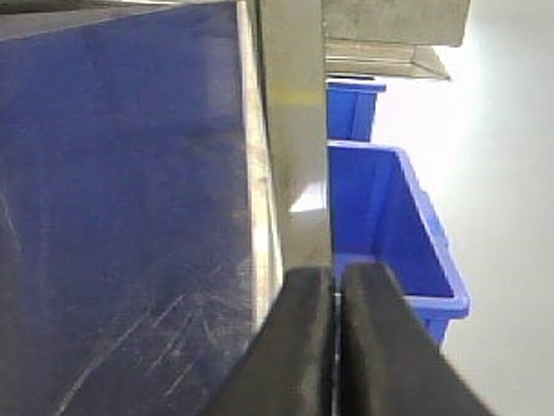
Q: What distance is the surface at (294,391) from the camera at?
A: The camera is 88 millimetres from the surface at (294,391).
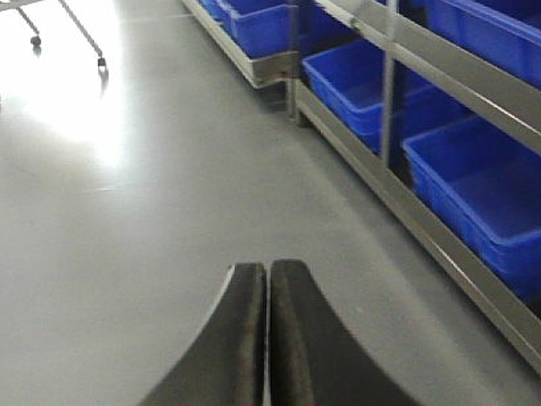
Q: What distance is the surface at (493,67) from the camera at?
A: The camera is 1096 millimetres from the surface at (493,67).
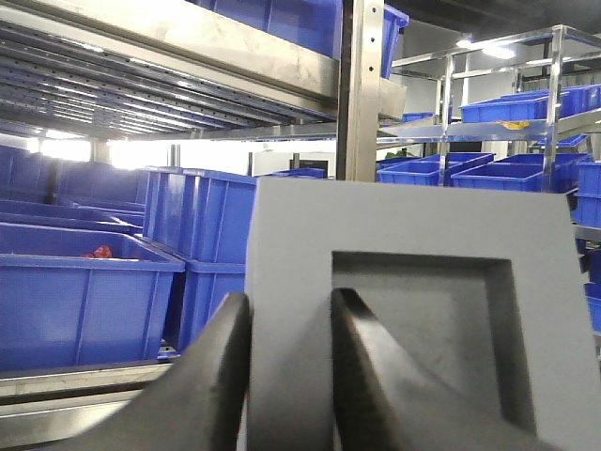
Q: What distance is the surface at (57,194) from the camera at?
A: The camera is 1601 millimetres from the surface at (57,194).
